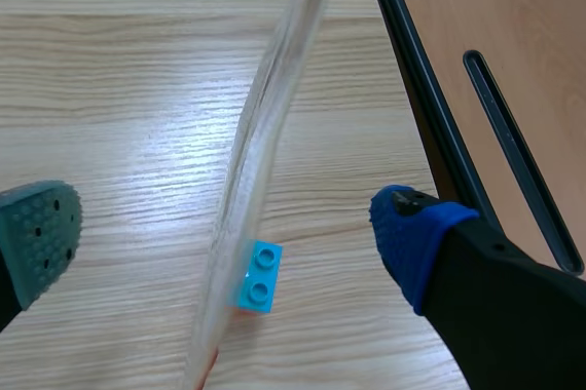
Operator: Along whichever side is longest, how long is the light-blue two-stud brick (inches)? Tell me briefly.
Robot: About 1.2 inches.
Operator: Estimate the light-blue two-stud brick's real width, not how big it looks in the image. (in inches) Tell me briefly.
Robot: It's about 0.6 inches across.
Operator: At what distance from the camera does the light-blue two-stud brick appear (inches)? Tell me briefly.
Robot: Maybe 7.4 inches.
